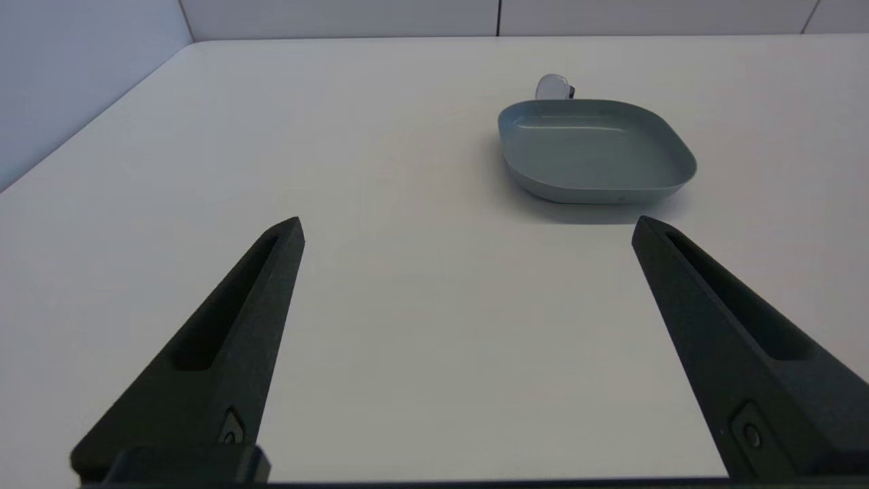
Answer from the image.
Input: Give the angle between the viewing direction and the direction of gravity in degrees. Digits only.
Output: 49
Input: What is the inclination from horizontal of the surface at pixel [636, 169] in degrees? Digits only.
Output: 5
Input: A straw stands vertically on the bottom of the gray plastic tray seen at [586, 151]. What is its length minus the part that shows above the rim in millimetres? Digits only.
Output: 18
